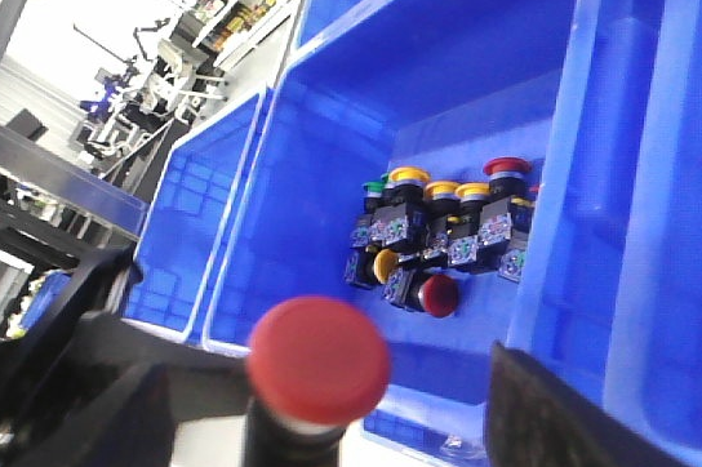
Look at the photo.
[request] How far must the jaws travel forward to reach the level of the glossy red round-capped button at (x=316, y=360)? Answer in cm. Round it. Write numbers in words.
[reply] four centimetres
